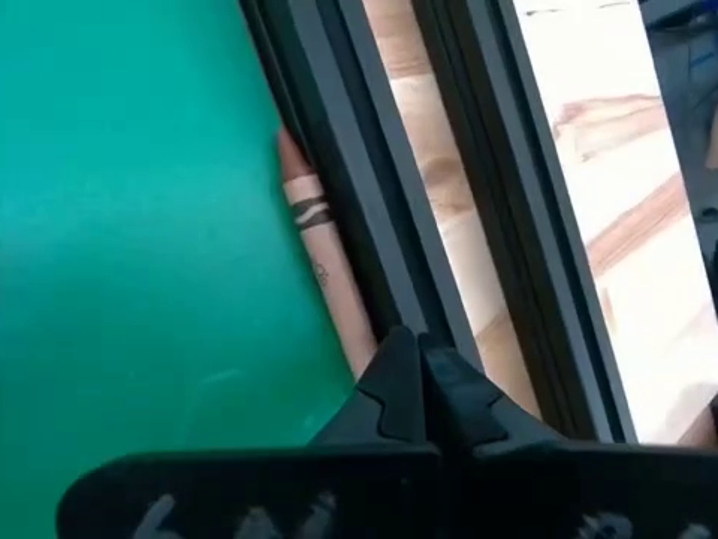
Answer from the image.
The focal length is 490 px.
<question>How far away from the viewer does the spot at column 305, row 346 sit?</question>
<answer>~119 millimetres</answer>
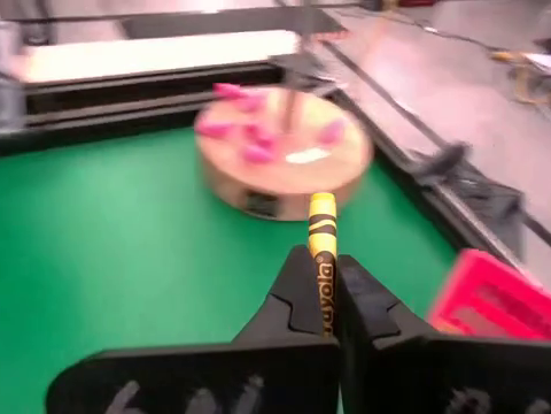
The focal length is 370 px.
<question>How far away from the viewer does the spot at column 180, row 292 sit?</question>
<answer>~246 millimetres</answer>
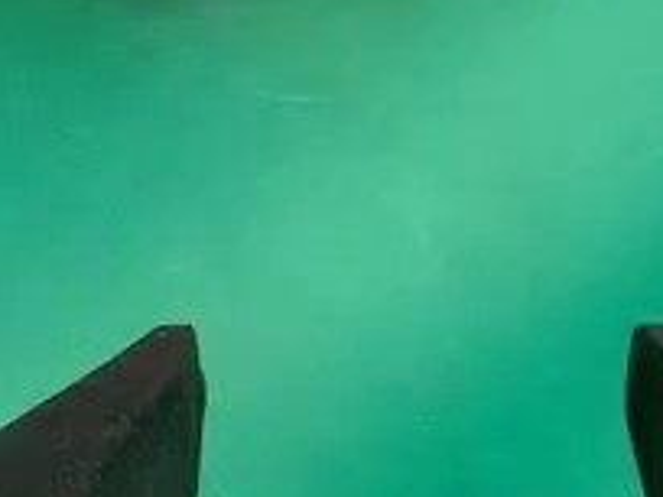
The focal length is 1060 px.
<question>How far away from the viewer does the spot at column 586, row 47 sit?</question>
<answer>~400 millimetres</answer>
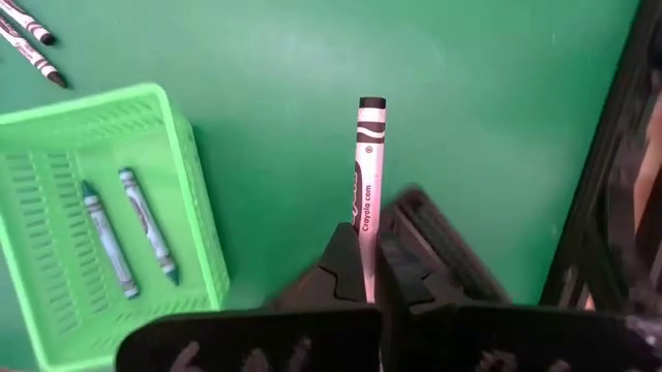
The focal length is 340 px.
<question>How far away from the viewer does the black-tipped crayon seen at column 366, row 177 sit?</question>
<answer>~97 millimetres</answer>
